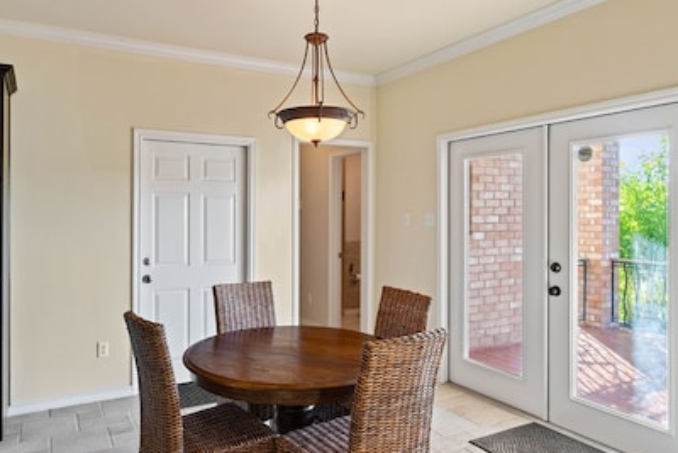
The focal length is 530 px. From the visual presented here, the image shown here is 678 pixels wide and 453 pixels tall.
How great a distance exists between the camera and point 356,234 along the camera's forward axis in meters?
6.32

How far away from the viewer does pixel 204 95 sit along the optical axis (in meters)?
4.13

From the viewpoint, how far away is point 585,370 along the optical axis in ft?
10.9

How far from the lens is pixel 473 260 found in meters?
4.08

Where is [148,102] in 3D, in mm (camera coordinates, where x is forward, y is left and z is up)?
(3904, 1455, 942)

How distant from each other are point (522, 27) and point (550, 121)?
0.67 m

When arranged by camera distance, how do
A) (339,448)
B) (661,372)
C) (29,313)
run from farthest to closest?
(29,313), (661,372), (339,448)

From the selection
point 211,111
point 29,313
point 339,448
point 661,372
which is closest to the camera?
point 339,448

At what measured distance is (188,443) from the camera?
2.09 metres

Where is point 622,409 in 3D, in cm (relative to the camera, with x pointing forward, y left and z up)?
(312, -160, -104)

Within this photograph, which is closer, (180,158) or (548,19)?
(548,19)

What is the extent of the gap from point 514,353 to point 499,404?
15.7 inches

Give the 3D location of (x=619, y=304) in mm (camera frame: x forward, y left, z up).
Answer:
(3142, -1607, -446)

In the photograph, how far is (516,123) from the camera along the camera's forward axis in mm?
3604

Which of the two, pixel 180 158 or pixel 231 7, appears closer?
pixel 231 7

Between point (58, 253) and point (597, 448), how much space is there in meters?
3.66

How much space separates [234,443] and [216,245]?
7.69 feet

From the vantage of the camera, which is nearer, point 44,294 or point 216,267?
point 44,294

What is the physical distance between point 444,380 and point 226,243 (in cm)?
211

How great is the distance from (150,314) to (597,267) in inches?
123

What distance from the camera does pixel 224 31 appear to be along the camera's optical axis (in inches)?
143

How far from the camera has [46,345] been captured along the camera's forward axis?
3577mm

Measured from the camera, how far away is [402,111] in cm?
466
